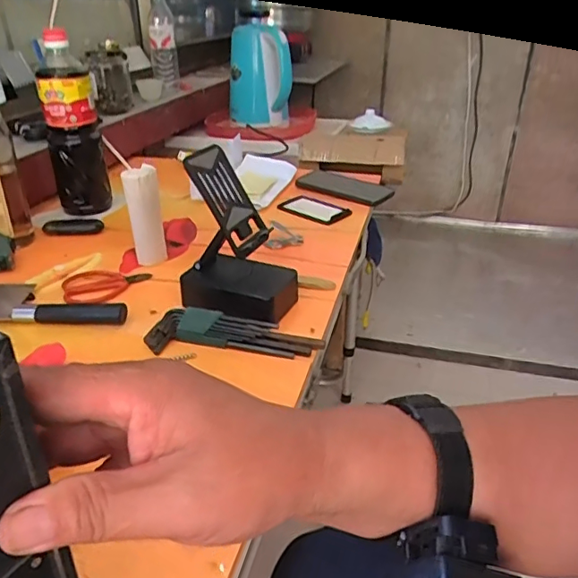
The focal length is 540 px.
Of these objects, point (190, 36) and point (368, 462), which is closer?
point (368, 462)

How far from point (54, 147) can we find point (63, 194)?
0.241 ft

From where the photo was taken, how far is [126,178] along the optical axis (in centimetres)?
64.4

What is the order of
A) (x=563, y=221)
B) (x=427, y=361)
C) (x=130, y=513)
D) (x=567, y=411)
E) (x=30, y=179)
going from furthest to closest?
(x=563, y=221)
(x=427, y=361)
(x=30, y=179)
(x=567, y=411)
(x=130, y=513)

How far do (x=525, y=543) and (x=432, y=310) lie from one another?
1.25m

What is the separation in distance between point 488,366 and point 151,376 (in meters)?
1.26

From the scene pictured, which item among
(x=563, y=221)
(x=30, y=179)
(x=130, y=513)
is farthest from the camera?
(x=563, y=221)

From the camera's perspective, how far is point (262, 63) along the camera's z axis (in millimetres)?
1313

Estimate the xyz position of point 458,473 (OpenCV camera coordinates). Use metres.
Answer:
(0.079, 0.086, 0.252)

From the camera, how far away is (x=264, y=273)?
623 millimetres

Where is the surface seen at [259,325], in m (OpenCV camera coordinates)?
(-0.031, 0.037, 0.555)

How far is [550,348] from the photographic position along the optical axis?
136.3 cm

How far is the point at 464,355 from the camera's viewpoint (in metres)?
1.37

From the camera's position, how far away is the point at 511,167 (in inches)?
57.15

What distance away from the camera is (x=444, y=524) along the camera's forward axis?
9.38 inches

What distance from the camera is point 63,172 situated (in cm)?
82.3

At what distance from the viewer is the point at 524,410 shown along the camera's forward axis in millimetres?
297

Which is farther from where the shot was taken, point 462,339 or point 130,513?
point 462,339

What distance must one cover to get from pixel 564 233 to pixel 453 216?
361 millimetres

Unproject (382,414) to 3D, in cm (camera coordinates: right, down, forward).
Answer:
(4.5, 6.1, 26.1)

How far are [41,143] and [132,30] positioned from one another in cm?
69.4

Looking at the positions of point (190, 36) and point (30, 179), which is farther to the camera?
point (190, 36)

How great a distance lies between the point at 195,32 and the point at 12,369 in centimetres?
181.5
